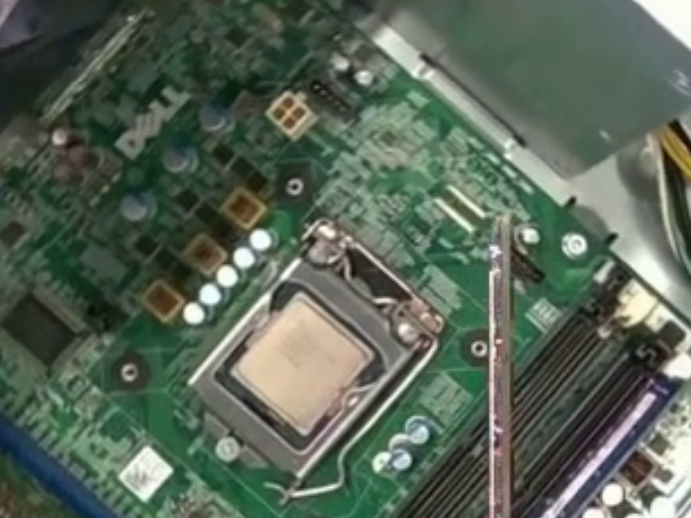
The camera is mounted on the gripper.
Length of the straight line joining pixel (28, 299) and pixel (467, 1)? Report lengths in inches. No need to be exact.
approx. 6 inches
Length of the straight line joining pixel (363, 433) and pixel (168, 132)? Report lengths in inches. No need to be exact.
approx. 4 inches
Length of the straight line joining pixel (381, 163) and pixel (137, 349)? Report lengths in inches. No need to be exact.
approx. 4 inches
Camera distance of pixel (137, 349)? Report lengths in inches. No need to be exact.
approx. 11 inches
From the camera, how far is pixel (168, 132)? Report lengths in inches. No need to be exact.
approx. 11 inches
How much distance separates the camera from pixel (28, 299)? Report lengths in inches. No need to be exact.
approx. 11 inches
